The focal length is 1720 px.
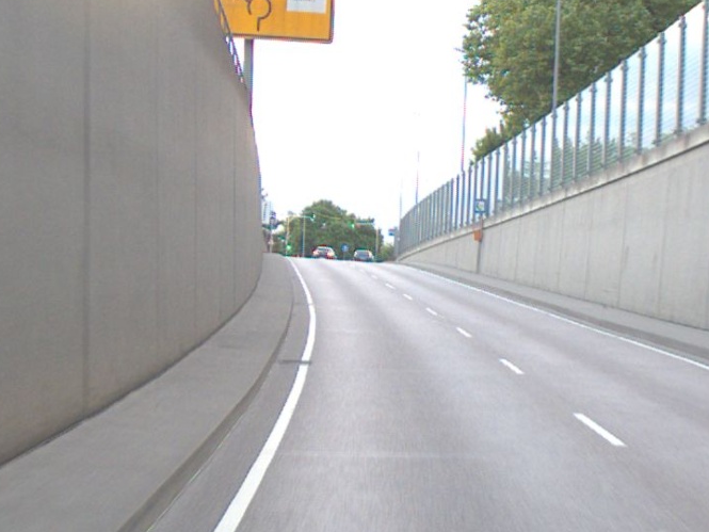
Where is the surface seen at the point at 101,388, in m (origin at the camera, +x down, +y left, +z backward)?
(1.01, 2.18, -15.08)

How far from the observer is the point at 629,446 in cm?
1577

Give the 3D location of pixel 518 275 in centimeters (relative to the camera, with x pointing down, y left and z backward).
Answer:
(33, -613, -6412)

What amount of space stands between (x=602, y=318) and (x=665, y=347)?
33.1 feet

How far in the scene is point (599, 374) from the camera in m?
25.5

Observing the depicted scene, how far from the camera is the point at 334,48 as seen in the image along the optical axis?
44.1m

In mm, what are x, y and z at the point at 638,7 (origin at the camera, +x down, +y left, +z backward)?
(-10169, -11714, -70628)

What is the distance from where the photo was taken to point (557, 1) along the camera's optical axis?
235 ft

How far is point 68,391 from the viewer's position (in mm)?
13422

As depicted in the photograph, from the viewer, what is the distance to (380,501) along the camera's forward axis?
11742 mm

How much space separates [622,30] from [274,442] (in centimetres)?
5714

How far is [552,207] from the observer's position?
57032mm

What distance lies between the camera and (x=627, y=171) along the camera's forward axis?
44.7 meters

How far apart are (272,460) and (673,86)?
28.4m

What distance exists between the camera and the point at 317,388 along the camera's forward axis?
71.0 feet
